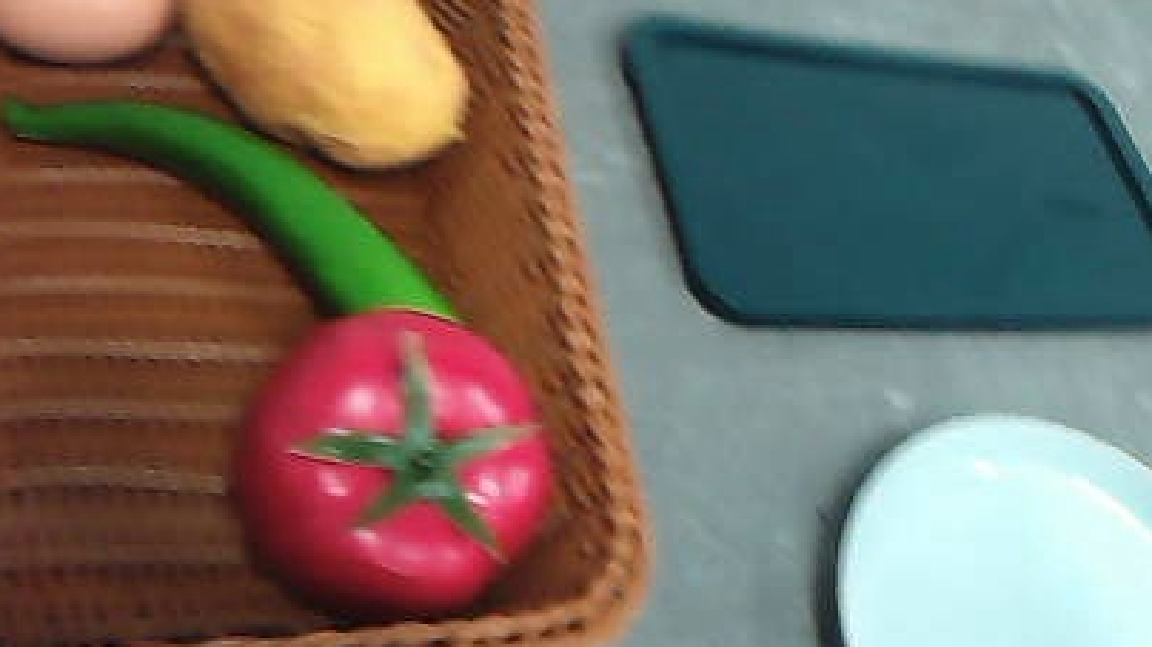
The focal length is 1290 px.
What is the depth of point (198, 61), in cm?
43.3
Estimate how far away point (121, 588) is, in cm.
33.7
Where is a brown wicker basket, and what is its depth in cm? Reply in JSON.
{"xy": [571, 471], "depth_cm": 36.2}
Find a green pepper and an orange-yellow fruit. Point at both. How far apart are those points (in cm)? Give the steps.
Green pepper: at (249, 198), depth ≈ 39.2 cm
Orange-yellow fruit: at (326, 32), depth ≈ 39.8 cm
Offset in the image plane ≈ 5.6 cm
Depth offset = 39.8 - 39.2 = 0.6 cm
Distance = sqrt(offset in the image plane^2 + depth offset^2) = sqrt(5.6^2 + 0.6^2) = 5.6 cm
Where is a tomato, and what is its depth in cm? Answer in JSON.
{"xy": [392, 471], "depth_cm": 31.3}
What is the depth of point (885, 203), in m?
0.561
